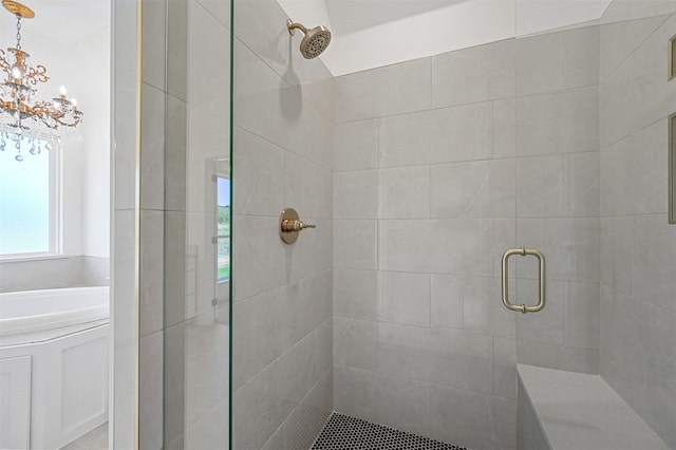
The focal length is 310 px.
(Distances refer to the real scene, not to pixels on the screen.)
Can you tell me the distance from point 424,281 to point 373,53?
1200mm

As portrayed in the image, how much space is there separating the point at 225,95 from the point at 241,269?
1.81 ft

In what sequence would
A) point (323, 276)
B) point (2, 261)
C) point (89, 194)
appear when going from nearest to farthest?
point (2, 261) < point (89, 194) < point (323, 276)

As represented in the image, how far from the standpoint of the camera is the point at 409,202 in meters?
1.53

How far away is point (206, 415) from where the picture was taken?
0.55m

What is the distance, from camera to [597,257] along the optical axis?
1.04 meters

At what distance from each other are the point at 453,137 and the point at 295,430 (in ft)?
4.81

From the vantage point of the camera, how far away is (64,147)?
0.47 metres

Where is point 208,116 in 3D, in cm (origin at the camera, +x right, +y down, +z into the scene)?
(-23, -19, 55)

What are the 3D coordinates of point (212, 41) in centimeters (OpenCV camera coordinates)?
(-23, -33, 56)

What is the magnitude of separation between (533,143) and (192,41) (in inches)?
47.4

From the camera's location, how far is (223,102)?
542 millimetres

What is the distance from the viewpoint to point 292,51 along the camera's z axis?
4.07 feet

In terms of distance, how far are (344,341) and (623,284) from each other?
3.92ft

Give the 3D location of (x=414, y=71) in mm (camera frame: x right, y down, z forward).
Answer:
(379, -760, 1519)

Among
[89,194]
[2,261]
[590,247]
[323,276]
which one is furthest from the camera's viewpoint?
[323,276]

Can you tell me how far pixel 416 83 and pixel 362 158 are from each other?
44 cm

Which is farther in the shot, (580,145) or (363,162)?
(363,162)

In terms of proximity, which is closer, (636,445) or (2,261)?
(2,261)

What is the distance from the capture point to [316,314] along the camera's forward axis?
149cm

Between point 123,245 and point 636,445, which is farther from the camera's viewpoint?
point 636,445

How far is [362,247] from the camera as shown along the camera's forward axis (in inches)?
64.0

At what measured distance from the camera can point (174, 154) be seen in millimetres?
564
